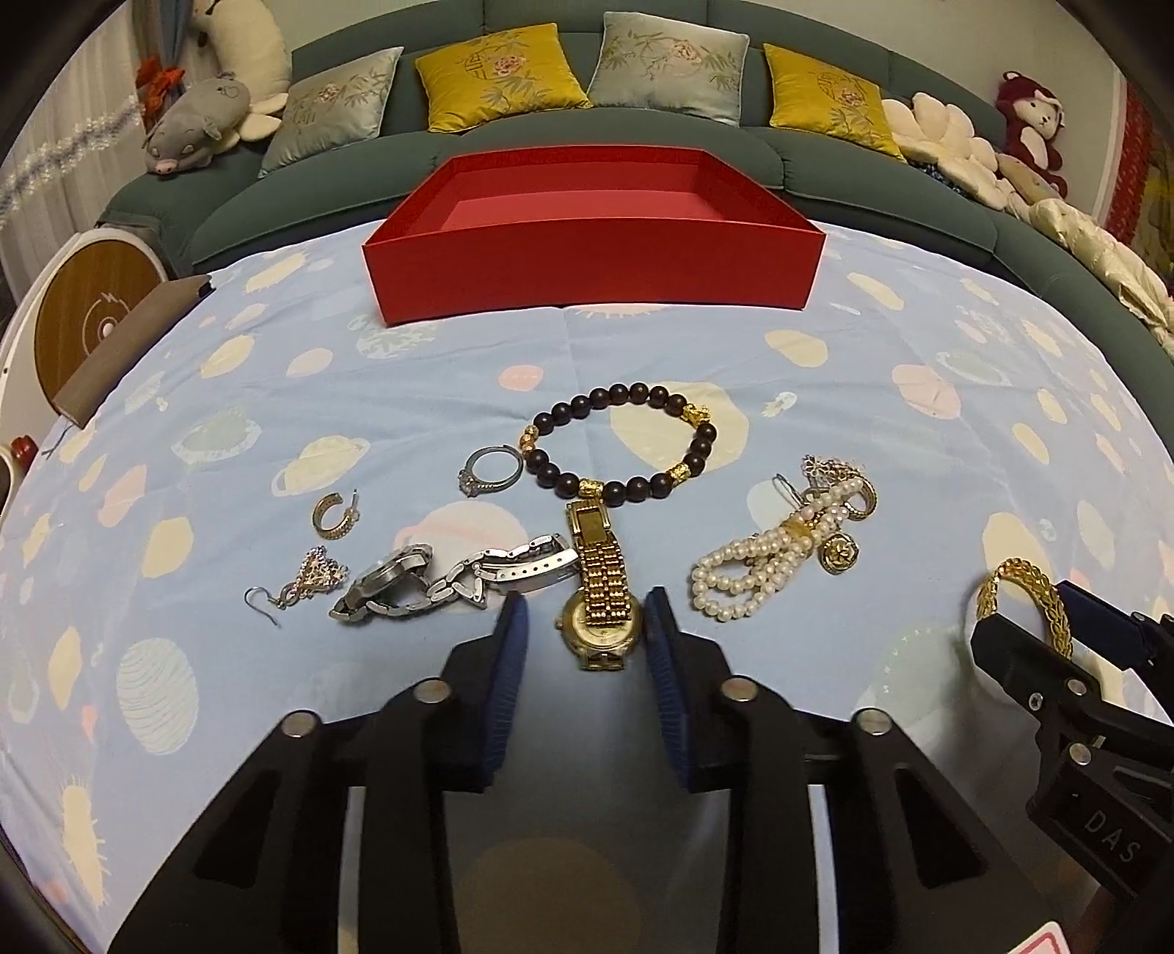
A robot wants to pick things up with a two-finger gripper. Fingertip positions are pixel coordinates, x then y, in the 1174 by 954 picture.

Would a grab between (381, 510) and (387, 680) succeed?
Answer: Yes

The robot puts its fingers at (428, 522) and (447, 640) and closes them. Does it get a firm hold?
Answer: No

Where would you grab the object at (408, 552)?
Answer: [[379, 531], [390, 651]]

